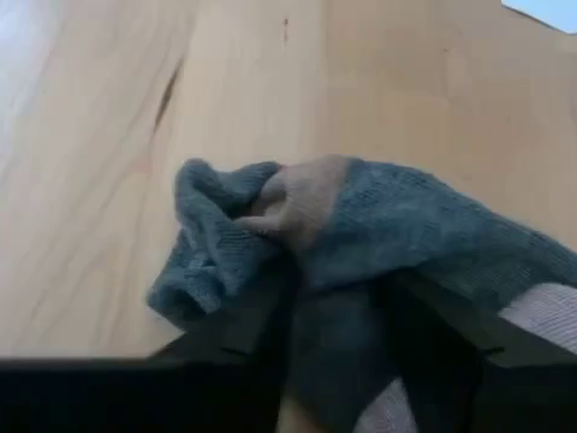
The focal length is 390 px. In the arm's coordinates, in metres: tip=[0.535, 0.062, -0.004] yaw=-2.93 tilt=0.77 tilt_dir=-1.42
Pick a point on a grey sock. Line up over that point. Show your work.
Grey sock: at (311, 235)
Where the gripper would land: (336, 282)
Offset right in the image ≈ -0.009 m
Offset up in the image ≈ 0.008 m
Image right, in the arm's axes = (cos(yaw), sin(yaw)) = (cos(-2.93), sin(-2.93)) = (-0.978, -0.210)
Image up, in the arm's axes = (-sin(yaw), cos(yaw)) = (0.210, -0.978)
Move = offset right * image right + offset up * image up = -0.009 * (-0.978, -0.210) + 0.008 * (0.210, -0.978) = (0.010, -0.006) m
Goal = tip + move = (0.535, 0.062) + (0.010, -0.006) = (0.545, 0.056) m
Distance to move = sqrt(0.010^2 + (-0.006)^2) = 0.012 m
Lined up before moving (within 0.02 m)? 0.012 < 0.02, so yes
